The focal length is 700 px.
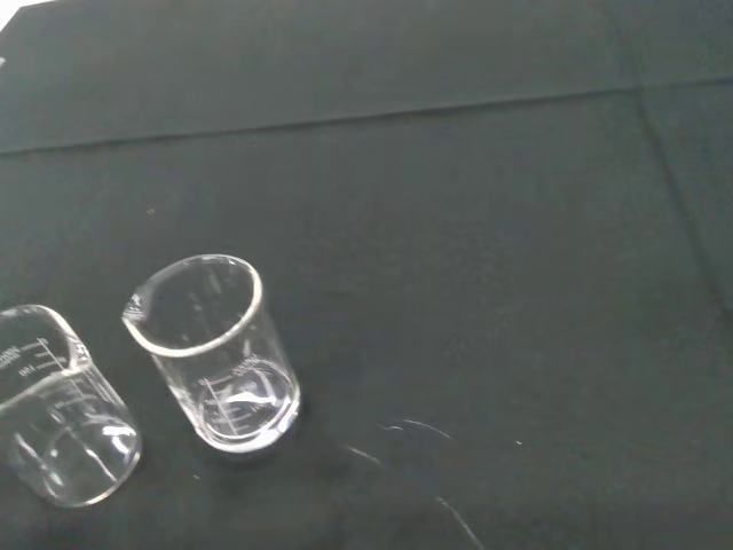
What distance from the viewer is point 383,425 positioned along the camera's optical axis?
15.52 inches

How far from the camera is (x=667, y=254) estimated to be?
1.465 feet

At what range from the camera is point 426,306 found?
0.448 metres

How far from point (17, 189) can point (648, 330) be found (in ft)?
1.698

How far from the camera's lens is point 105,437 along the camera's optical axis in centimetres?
41.6

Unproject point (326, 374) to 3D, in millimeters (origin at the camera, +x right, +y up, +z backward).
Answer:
(-26, -59, -424)

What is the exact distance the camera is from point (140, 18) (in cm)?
80.0

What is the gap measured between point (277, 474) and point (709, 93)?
43.7 cm

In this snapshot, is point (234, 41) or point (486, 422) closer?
point (486, 422)

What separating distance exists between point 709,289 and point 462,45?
34.4cm

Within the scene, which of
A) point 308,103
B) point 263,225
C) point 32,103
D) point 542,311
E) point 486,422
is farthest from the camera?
point 32,103

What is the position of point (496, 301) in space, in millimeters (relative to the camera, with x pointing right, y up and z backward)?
(80, -16, -442)

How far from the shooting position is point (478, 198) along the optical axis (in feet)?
1.671

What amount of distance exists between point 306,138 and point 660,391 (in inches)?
13.78

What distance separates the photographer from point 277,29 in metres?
0.734

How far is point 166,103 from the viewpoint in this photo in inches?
26.28

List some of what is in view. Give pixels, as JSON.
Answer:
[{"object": "partly cut-off beaker", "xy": [57, 426]}]

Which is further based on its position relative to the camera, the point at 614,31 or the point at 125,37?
the point at 125,37
